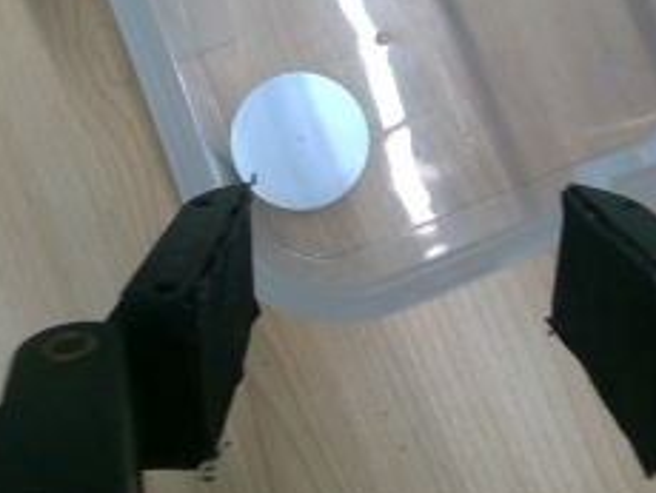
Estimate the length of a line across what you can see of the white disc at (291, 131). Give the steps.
Actual span ≈ 4.0 cm
Edge pixels: (250, 91), (349, 189)
Apparent span = √((349 − 250)² + (189 − 91)²) = 139 px
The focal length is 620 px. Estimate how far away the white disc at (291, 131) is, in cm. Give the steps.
Distance = focal length × actual span ÷ apparent span = 620 × 4.0 ÷ 139 = 17.8 cm
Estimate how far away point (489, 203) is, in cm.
23.6
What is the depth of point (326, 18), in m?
0.235
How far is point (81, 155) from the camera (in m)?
0.226
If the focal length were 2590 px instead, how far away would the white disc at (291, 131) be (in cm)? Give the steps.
Distance = focal length × actual span ÷ apparent span = 2590 × 4.0 ÷ 139 = 74.5 cm
